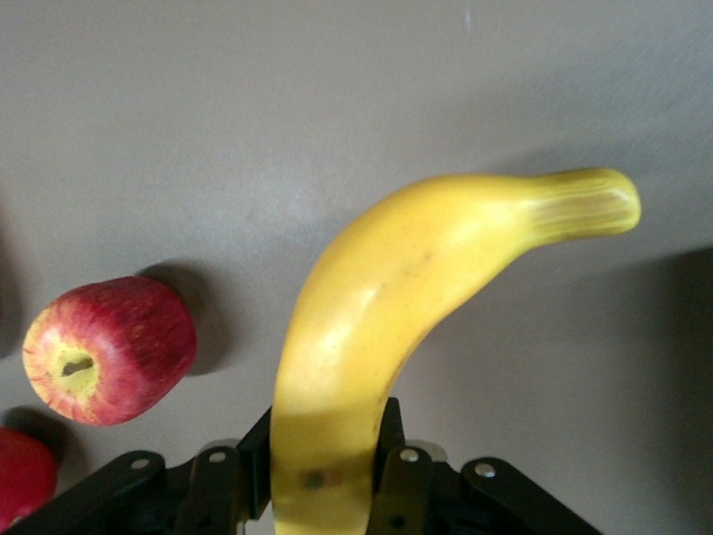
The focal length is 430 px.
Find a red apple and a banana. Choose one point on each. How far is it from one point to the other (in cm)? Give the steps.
Red apple: at (105, 348), depth ≈ 19.3 cm
Banana: at (378, 311), depth ≈ 11.1 cm
Difference in the image plane ≈ 12.2 cm
Depth difference = 19.3 - 11.1 = 8.2 cm
Distance = √(difference in the image plane² + depth difference²) = √(12.2² + 8.2²) = 14.7 cm
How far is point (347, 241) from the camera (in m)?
0.119
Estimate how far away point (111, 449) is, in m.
0.286
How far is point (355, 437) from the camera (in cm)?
11.8
